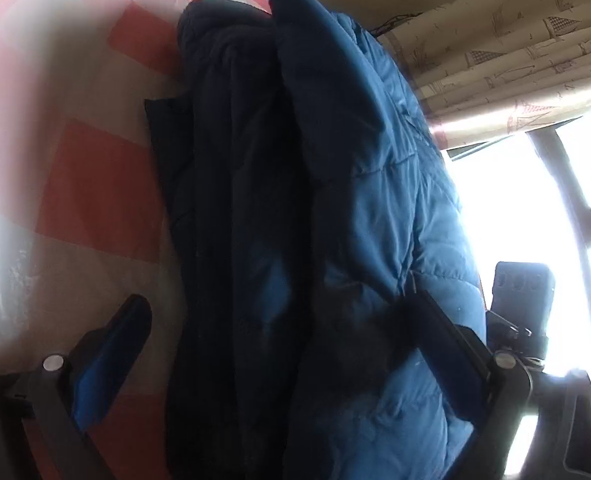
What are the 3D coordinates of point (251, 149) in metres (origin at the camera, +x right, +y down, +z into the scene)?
(-0.014, -0.030, 0.098)

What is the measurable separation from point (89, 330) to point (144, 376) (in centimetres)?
2.7

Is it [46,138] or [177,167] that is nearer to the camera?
[46,138]

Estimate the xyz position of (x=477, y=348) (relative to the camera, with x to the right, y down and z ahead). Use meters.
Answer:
(0.053, 0.032, 0.075)

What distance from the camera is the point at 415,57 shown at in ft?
3.04

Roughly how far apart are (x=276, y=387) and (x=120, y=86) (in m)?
0.15

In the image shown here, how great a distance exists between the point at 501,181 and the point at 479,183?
0.342 feet

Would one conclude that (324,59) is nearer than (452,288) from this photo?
Yes

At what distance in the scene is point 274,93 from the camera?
3.99 inches

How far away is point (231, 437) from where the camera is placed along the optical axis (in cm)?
9.9

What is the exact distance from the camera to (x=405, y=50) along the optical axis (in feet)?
2.94

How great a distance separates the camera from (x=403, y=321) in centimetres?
10.4

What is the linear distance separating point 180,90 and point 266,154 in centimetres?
9.7

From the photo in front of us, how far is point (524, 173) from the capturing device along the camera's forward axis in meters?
0.99

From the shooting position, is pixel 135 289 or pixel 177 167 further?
pixel 177 167

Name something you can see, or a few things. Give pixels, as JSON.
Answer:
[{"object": "folded blue jacket", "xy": [330, 207]}]

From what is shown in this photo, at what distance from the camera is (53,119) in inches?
3.36

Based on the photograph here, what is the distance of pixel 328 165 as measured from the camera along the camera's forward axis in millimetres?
95
